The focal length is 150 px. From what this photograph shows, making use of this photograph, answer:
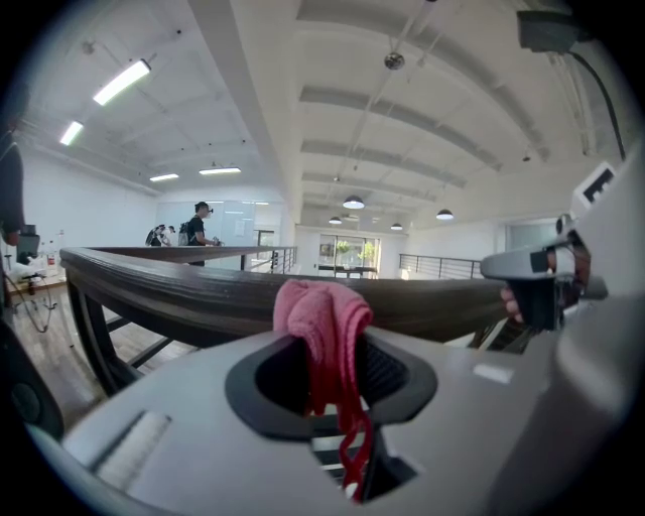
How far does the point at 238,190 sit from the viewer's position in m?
4.272

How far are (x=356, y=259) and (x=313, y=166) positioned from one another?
4.820m

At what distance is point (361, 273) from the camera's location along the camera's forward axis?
7570mm

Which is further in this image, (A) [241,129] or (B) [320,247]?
(B) [320,247]

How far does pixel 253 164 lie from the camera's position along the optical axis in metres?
4.170

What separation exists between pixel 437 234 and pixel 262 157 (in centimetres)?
661.0

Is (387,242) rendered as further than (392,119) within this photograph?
Yes

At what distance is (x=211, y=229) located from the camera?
4.118 meters

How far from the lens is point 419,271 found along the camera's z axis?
6197 mm

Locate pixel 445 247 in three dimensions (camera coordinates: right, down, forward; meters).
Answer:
(4.734, -0.155, 4.940)

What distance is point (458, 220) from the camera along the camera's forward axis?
4.350 meters

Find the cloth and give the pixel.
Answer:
(324, 317)

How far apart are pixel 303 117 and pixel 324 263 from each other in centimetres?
601.8

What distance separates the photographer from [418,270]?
20.516 feet

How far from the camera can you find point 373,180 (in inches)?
193.57

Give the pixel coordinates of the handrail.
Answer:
[172, 286]

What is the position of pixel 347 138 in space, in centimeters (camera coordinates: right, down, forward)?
(57.0, -273.6, 315.2)

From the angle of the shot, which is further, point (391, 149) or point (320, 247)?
point (320, 247)

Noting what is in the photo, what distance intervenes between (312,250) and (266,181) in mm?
3905
